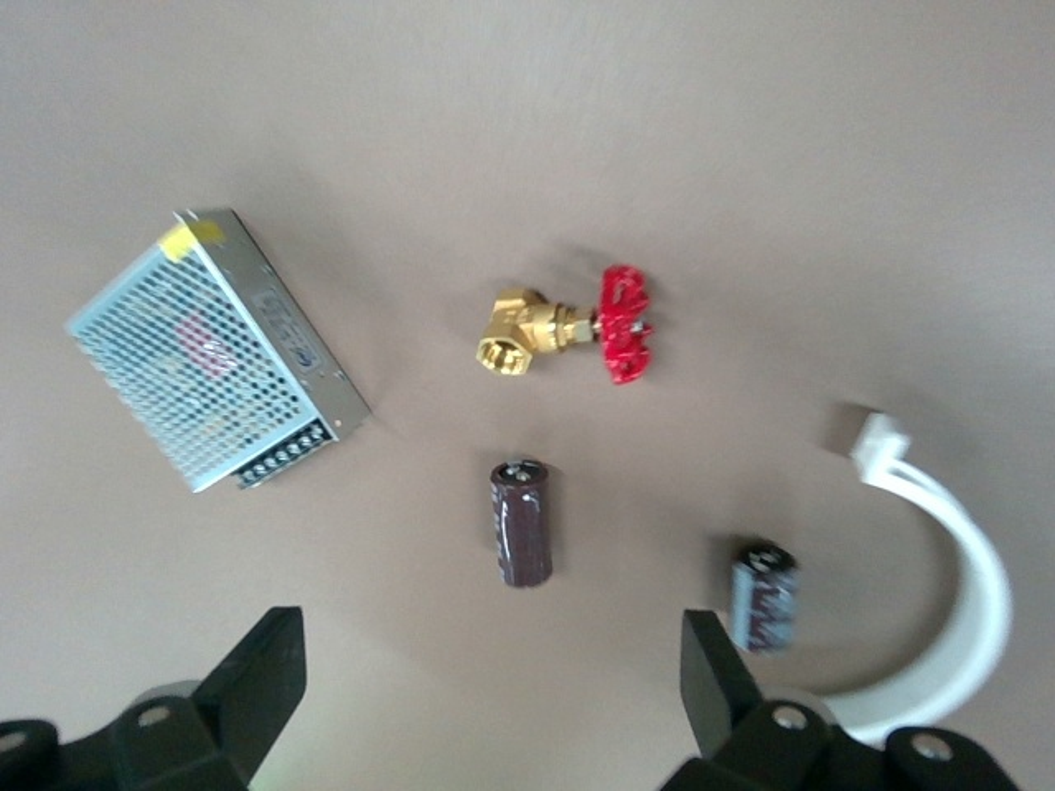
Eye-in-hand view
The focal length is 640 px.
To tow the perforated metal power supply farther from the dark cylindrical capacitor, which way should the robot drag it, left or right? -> Left
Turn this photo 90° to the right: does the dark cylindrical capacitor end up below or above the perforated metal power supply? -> Below
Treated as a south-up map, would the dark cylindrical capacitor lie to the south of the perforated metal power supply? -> No
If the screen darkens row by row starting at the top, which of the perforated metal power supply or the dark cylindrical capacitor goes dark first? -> The perforated metal power supply
